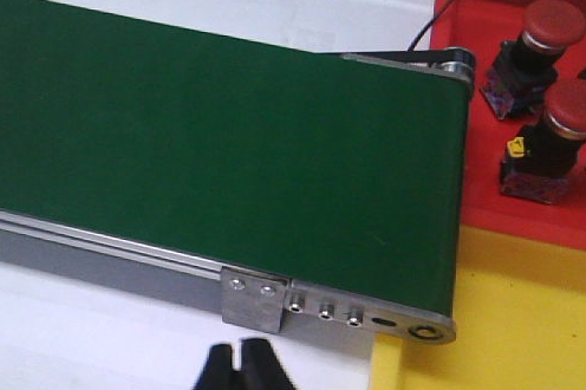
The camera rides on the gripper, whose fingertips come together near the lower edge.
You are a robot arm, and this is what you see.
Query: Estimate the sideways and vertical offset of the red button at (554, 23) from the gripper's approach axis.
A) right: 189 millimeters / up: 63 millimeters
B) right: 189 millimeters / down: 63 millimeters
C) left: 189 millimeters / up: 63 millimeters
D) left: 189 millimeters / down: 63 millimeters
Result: A
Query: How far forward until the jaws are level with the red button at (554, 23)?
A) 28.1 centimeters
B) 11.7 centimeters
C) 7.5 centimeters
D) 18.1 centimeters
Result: A
